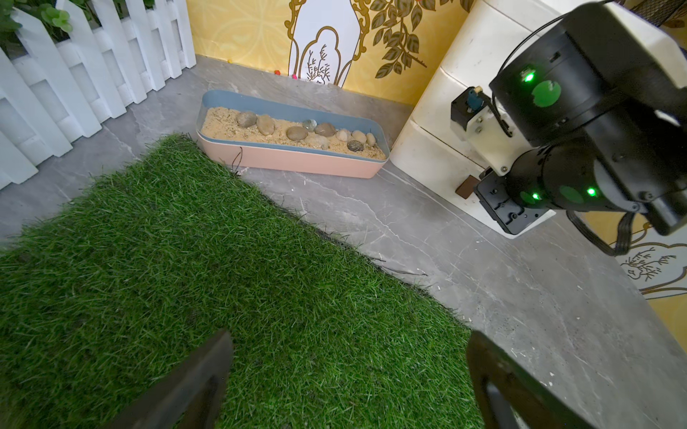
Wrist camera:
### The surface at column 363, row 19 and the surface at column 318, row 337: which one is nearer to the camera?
The surface at column 318, row 337.

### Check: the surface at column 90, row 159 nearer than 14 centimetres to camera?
No.

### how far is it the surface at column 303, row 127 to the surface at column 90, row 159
24.7 centimetres.

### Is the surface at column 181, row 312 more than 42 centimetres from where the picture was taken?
No.

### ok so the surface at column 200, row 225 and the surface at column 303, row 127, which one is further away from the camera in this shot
The surface at column 303, row 127.

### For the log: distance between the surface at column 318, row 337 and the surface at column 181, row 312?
12.3 centimetres.

